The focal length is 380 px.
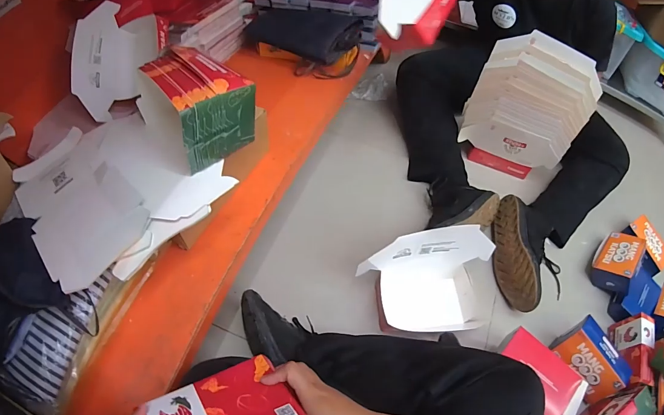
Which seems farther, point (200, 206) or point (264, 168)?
point (264, 168)

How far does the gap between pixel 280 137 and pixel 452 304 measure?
48.6cm

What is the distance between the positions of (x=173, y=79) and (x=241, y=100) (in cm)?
10.9

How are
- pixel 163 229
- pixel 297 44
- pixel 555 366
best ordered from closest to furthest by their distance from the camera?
pixel 163 229
pixel 555 366
pixel 297 44

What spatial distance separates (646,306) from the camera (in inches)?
26.45

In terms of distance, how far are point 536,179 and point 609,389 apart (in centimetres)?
59.8

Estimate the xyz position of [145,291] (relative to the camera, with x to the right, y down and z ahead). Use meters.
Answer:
(-0.296, 0.125, 0.526)

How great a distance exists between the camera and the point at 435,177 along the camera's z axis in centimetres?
87.5

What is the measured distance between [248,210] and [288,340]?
23.3 cm

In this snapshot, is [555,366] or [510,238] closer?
[555,366]

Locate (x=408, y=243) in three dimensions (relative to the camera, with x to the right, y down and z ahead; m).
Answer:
(0.141, 0.065, 0.678)

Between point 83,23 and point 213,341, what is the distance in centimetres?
72.0

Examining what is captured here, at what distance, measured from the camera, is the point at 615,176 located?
0.832 m

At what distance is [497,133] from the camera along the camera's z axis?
87.6cm

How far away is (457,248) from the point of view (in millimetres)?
698

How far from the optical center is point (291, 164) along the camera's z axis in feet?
2.264

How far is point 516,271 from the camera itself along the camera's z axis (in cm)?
72.2

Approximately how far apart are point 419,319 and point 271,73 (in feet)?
2.170

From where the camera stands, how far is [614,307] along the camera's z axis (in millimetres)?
719

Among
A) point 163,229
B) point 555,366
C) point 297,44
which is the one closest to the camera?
point 163,229

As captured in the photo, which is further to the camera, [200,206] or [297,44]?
[297,44]

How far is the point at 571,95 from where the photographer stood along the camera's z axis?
2.302ft

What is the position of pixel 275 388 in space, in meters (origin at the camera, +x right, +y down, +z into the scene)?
(-0.064, 0.192, 0.364)
